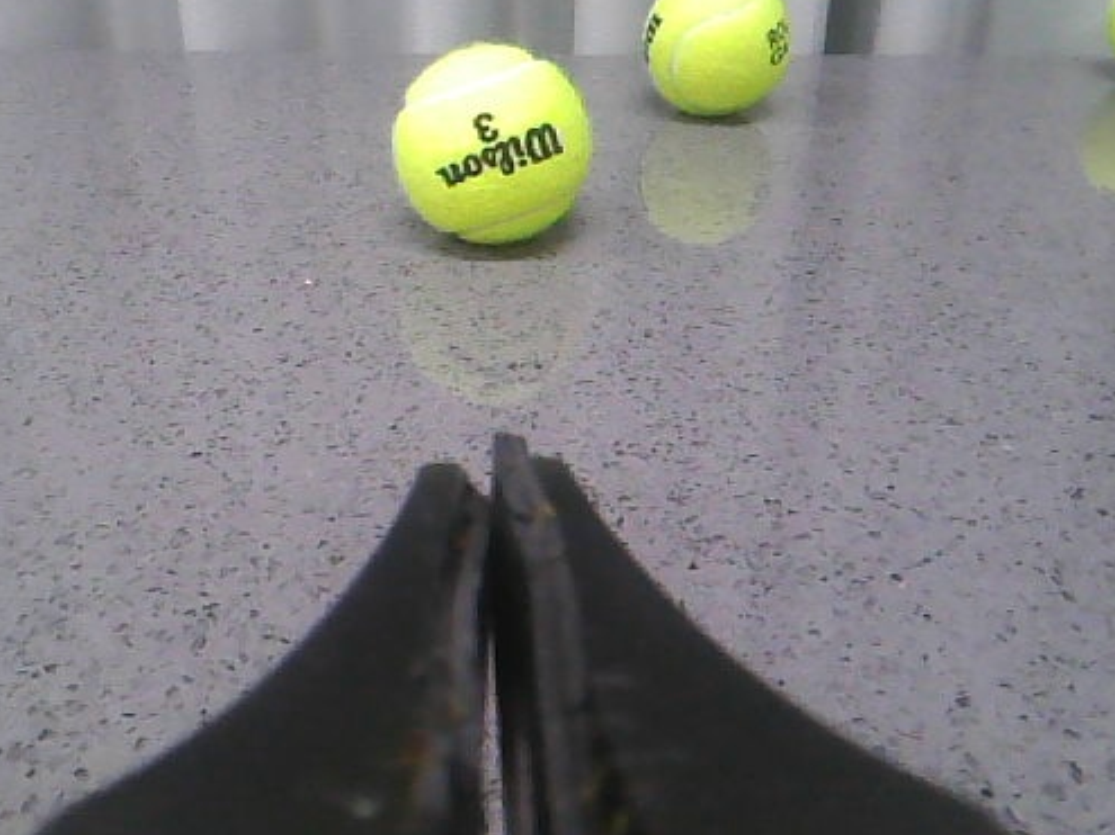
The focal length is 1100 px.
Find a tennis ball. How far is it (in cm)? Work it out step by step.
Location: (492, 124)
Edges: (393, 142), (591, 142)
Apparent size = 591 - 393 = 198 px
Physical size ≈ 6.7 cm
Distance from the camera = focal length · physical size / apparent size = 1100 · 6.7 / 198 = 37.2 cm
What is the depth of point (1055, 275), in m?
0.360
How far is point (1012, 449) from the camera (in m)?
0.271
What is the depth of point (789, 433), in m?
0.279
